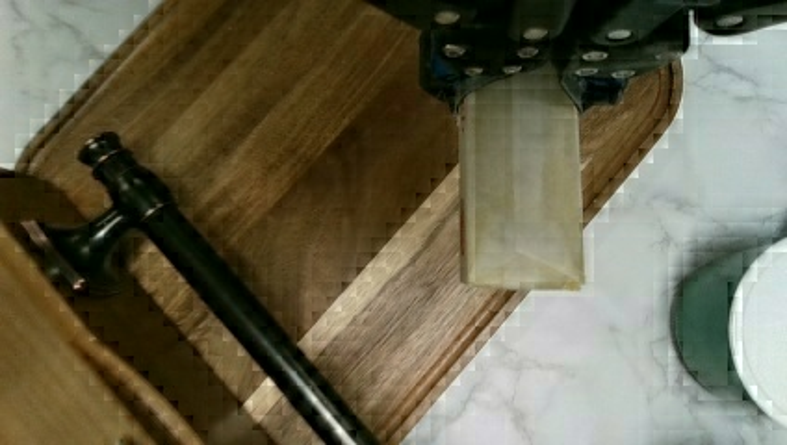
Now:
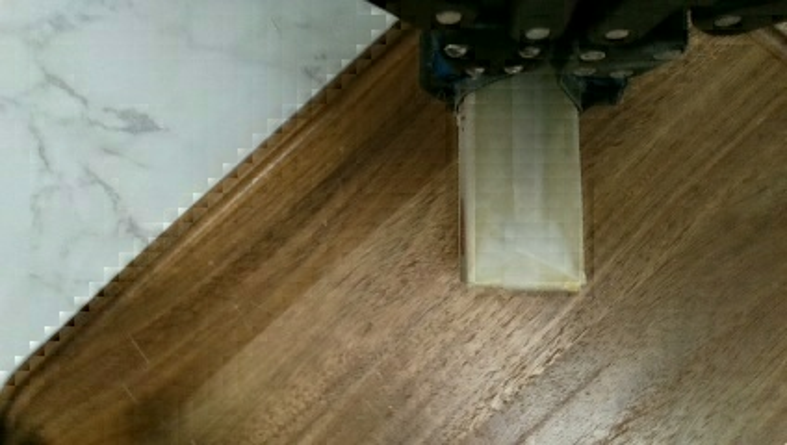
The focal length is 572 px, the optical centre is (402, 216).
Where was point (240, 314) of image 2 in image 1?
[178, 90]
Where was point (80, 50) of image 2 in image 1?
out of view
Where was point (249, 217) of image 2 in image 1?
[176, 29]
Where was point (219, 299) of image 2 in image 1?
[163, 82]
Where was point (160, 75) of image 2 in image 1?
out of view
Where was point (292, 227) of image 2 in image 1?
[206, 32]
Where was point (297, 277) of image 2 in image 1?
[214, 63]
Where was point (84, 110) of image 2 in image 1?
out of view
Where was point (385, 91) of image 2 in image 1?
out of view
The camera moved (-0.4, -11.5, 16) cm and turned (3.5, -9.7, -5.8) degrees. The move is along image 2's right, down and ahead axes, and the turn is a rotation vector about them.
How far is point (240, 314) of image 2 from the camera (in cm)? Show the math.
Same point in image 1: (178, 90)
Lens distortion: small
Corrected for the turn = (178, 90) rotated by (-3.5, 9.7, 5.8) degrees = (297, 115)
Disparity in y = 115 - 314 = -199 px
Pixels from centre = 115 - 216 = -101 px
Depth = (focal length * move down - pixels from centre * move ahead) / disparity = (572 * (-11.5) - (-101) * 16) / (-199) = (-6578 - (-1616)) / (-199) = -4962 / (-199) = 24.9 cm
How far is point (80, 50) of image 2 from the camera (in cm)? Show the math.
Same point in image 1: out of view, so can't triangulate
Depth: about 30.8 cm
